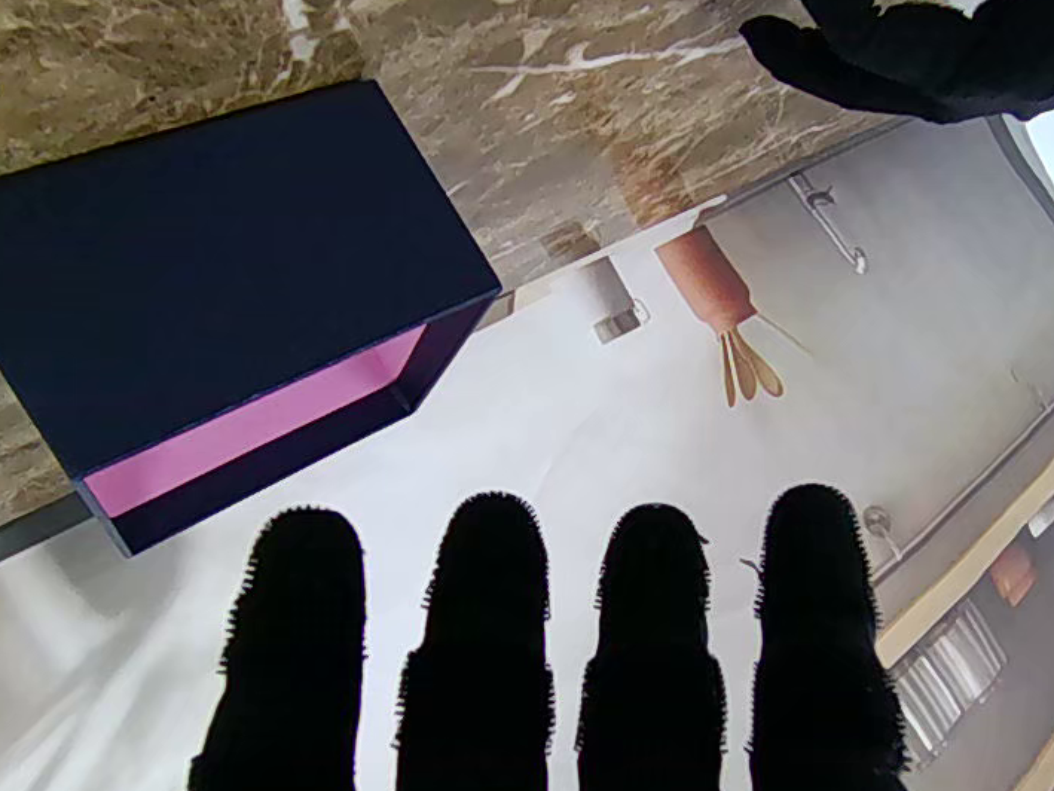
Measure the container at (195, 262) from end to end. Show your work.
Physical span: about 12.4 cm
Edge pixels: (9, 385), (430, 169)
Span in the image = sqrt((430 - 9)^2 + (385 - 169)^2) = 473 px
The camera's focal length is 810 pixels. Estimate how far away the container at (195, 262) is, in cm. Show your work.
Distance = focal length * physical span / span in the image = 810 * 12.4 / 473 = 21.2 cm
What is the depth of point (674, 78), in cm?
38.4
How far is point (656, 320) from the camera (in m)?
0.743
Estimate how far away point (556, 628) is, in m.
0.648
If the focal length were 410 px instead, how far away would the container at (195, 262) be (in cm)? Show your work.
Distance = focal length * physical span / span in the image = 410 * 12.4 / 473 = 10.7 cm
